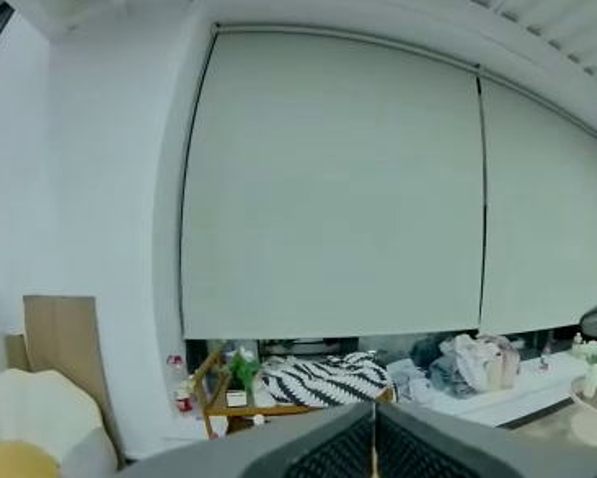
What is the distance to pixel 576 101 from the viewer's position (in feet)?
3.931

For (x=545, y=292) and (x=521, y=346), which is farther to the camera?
(x=521, y=346)

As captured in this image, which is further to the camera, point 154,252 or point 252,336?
point 252,336

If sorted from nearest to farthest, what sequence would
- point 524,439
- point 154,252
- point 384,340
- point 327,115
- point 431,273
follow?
point 524,439 → point 154,252 → point 431,273 → point 327,115 → point 384,340

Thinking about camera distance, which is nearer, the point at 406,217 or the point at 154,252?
the point at 154,252

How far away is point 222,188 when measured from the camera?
53.45 inches

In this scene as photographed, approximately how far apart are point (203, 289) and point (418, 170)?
4.460ft

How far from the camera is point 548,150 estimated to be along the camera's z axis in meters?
1.321

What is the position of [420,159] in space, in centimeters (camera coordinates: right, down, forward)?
(68.4, -50.1, 133.3)

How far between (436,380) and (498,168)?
1.511m

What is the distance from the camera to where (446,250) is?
1275 mm

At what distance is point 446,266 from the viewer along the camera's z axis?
1.264 meters

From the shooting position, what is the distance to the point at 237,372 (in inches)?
32.56

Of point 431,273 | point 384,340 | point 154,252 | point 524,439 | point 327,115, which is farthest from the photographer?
point 384,340

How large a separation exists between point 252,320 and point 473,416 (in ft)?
4.706

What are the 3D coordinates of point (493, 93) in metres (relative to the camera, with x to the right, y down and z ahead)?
(1.317, -1.167, 1.367)

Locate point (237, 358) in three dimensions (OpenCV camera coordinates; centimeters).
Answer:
(-24.4, 42.5, 86.8)

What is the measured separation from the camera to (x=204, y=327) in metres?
1.292

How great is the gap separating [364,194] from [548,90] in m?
1.900

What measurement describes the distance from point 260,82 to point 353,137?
635 millimetres

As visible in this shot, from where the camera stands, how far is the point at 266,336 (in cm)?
126.9

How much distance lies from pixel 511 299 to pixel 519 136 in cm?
125.1

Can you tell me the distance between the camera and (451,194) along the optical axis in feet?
4.289
